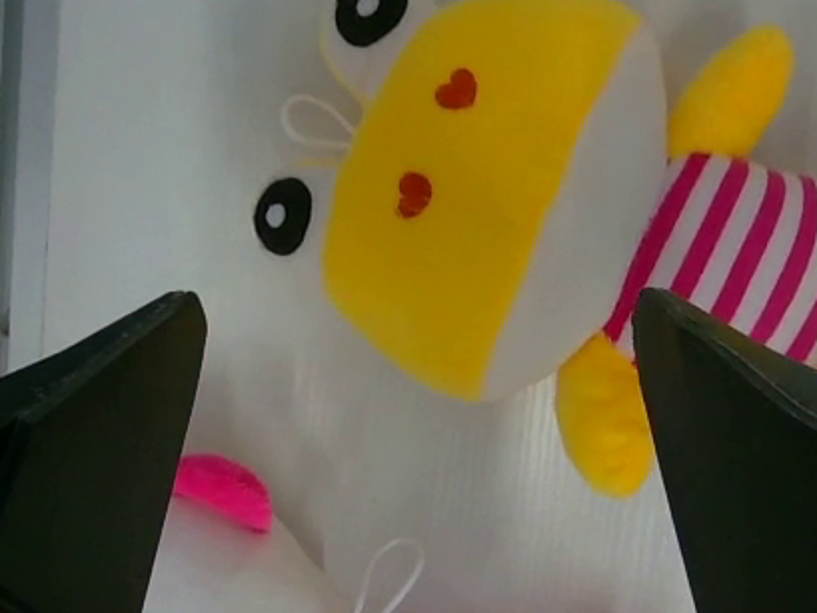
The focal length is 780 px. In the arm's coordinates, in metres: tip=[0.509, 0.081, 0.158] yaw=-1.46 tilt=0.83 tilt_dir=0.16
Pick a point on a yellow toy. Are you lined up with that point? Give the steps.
Yellow toy: pixel (522, 188)
Spot straight below the gripper: (429, 277)
Gap right in the picture ≈ 0.024 m
Gap up in the picture ≈ 0.023 m
Picture right, in the arm's axes = (cos(yaw), sin(yaw)) = (cos(-1.46), sin(-1.46)) = (0.111, -0.994)
Picture up, in the arm's axes = (-sin(yaw), cos(yaw)) = (0.994, 0.111)
Move = gap right × picture right + gap up × picture up = 0.024 × (0.111, -0.994) + 0.023 × (0.994, 0.111) = (0.026, -0.021) m
Target = tip + move = (0.509, 0.081) + (0.026, -0.021) = (0.535, 0.060) m
Distance to move = √(0.026² + (-0.021)²) = 0.033 m
Lined up (within 0.02 m)? 0.033 ≥ 0.02, so no
